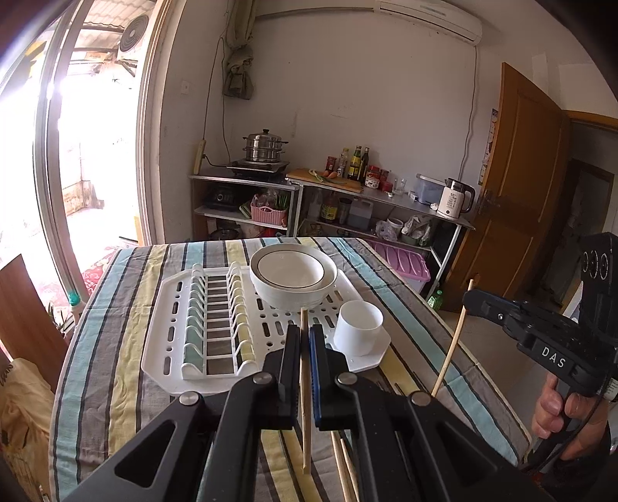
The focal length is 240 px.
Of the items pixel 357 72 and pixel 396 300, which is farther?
pixel 357 72

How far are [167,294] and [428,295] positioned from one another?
159.1 centimetres

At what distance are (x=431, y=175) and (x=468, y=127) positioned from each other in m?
0.542

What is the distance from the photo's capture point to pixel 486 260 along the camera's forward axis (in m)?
1.375

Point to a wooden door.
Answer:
(518, 193)

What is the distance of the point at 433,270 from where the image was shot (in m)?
1.508

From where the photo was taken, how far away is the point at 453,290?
154.0 cm

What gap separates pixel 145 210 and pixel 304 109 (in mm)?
1293

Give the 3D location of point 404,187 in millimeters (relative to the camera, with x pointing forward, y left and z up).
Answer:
(1590, -735, 616)

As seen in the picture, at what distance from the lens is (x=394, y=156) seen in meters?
1.498

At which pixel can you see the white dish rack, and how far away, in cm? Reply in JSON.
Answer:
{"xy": [185, 344], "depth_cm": 28.7}

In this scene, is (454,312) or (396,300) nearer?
(396,300)

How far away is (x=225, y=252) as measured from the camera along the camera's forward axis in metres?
0.569

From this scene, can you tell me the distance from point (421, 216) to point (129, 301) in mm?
1612

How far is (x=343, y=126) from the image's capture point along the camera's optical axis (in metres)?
1.474

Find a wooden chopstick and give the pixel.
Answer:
(305, 390)

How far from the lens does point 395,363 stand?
361 mm

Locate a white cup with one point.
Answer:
(358, 327)

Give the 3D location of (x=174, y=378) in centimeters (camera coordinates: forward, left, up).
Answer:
(26.3, 18.0, -14.7)

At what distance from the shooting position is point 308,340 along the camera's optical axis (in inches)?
4.58

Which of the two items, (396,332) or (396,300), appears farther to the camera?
(396,300)
